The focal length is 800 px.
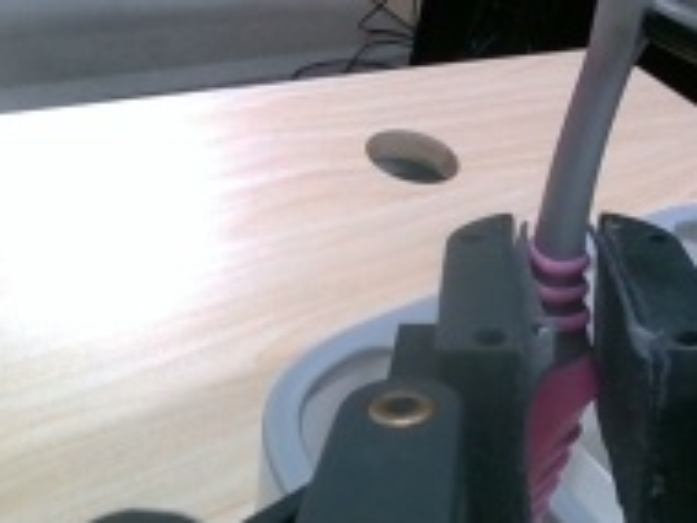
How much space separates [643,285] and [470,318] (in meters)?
0.021

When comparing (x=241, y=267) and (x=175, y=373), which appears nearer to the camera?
(x=175, y=373)

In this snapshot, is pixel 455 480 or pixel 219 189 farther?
pixel 219 189

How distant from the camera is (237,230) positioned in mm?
346

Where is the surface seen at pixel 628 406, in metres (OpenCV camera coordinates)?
(0.030, 0.015, 0.081)

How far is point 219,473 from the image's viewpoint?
0.841 ft

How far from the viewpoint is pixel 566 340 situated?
0.324 ft

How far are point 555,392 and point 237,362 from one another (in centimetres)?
20.6

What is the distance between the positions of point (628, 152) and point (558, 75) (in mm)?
93

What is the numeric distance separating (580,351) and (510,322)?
0.076 ft

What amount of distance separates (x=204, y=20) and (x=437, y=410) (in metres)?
1.948

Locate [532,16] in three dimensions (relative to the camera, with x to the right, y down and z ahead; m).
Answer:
(0.328, -0.436, 1.376)

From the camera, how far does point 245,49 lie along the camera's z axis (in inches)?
72.91

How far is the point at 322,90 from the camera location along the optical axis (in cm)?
45.1

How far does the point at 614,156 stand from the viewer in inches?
18.04

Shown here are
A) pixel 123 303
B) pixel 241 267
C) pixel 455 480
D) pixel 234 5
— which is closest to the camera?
pixel 455 480

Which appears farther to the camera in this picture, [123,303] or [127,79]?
[127,79]

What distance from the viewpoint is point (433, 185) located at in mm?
399

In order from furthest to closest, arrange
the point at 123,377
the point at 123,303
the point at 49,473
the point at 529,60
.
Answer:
the point at 529,60 > the point at 123,303 > the point at 123,377 > the point at 49,473

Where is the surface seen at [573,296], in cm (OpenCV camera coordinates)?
(2.8, 0.4, 9.8)

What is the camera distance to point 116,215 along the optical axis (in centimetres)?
34.2

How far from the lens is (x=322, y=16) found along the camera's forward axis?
204.0 centimetres

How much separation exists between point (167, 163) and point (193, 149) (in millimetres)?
17
